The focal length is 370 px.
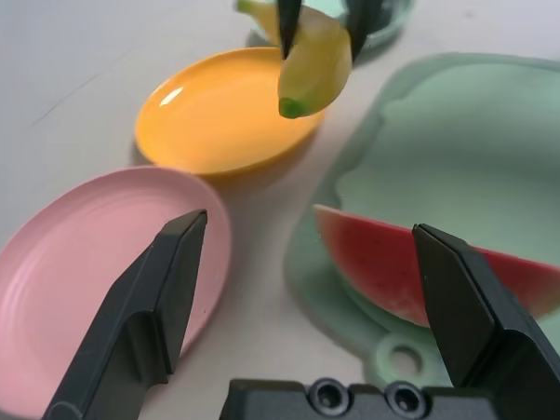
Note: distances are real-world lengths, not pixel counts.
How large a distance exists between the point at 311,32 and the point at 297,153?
0.134 meters

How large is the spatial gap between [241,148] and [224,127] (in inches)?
1.71

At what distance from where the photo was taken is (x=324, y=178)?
0.317 meters

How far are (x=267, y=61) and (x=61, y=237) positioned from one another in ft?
0.943

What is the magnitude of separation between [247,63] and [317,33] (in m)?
0.237

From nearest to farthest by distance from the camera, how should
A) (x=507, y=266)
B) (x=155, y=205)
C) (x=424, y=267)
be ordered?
(x=424, y=267)
(x=507, y=266)
(x=155, y=205)

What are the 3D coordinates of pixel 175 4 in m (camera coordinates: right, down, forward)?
(-0.176, -0.347, 0.615)

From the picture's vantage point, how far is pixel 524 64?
1.167 feet

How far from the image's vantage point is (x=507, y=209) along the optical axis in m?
0.260

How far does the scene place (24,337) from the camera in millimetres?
268

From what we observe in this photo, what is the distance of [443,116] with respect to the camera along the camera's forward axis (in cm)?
33.1

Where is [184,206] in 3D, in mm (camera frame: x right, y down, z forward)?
(-83, -3, 318)

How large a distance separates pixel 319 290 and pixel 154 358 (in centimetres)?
17.7

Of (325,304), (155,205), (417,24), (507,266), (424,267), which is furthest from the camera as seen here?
(417,24)

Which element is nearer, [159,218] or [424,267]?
[424,267]

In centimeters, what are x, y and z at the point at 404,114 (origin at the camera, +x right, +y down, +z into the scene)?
(11.7, -9.1, 34.6)

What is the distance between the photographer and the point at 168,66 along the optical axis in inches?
19.39

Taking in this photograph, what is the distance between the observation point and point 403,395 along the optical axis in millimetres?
61

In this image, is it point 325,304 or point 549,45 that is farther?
point 549,45

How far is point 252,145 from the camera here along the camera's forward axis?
35.6 cm

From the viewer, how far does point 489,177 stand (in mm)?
280

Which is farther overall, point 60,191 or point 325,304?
point 60,191

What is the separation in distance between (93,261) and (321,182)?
20.3 centimetres
